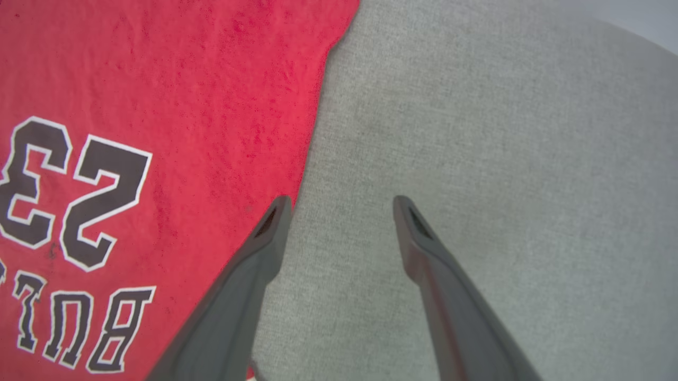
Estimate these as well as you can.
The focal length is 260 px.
Estimate the real-world distance between the spot at pixel (79,342) and the spot at pixel (137,342). Report lengths in inches.
1.6 inches

What's the straight distance from the spot at pixel (290,332) over to the spot at pixel (400,281)? Report lengths in inches.
3.1 inches

What's the z-distance of the spot at pixel (400,281) from the camera? Report lengths in inches.
6.7 inches

Depth to the spot at pixel (137,342), please. Report lengths in inches.
6.4 inches

How far into the scene is the spot at pixel (222,159), counting from the camera? Report lengths in inches.
6.2 inches

From this vantage point, how far off is the spot at pixel (290,332)? Report lengths in inches.
6.6 inches

I need to know if the spot at pixel (230,177) is closer than 10 inches to the camera.
Yes

